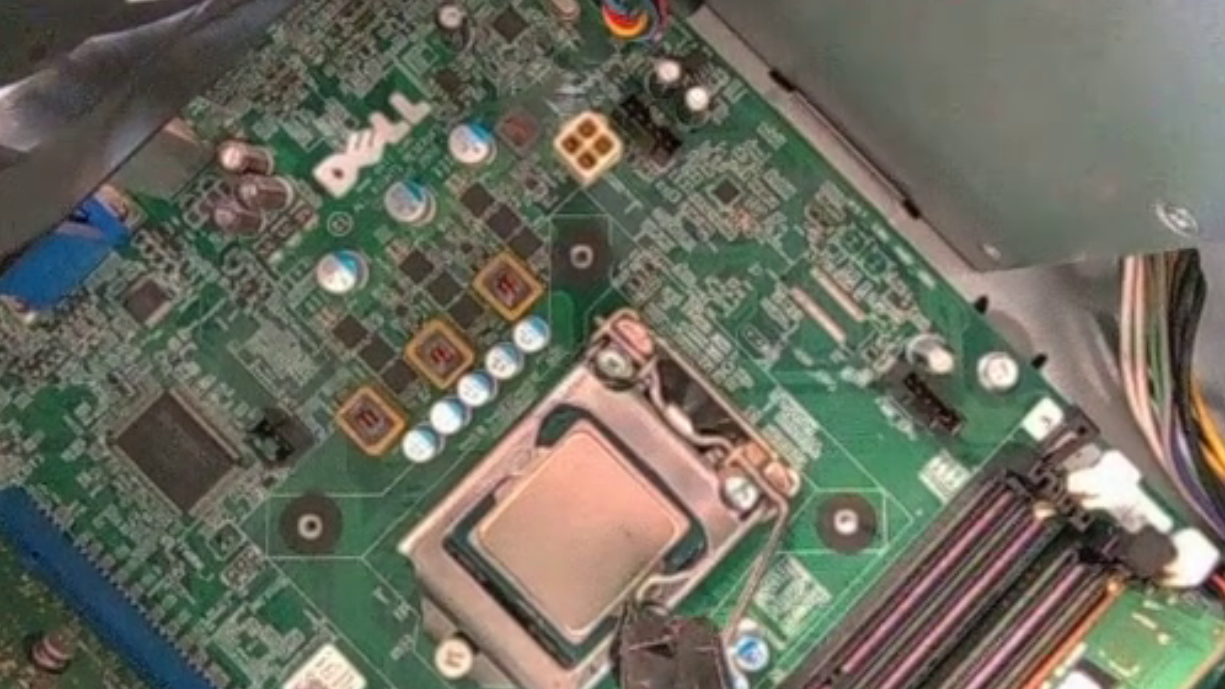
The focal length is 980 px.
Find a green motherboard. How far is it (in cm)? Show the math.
Pixel: (279, 382)
Endpoints: (193, 663), (781, 118)
Size in pixels = √((781 − 193)² + (663 − 118)²) = 802 px
Physical size ≈ 16.2 cm
Depth = focal length × physical size / size in pixels = 980 × 16.2 / 802 = 19.8 cm
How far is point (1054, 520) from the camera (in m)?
0.195
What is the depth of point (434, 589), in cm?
19.0
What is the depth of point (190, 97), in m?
0.148
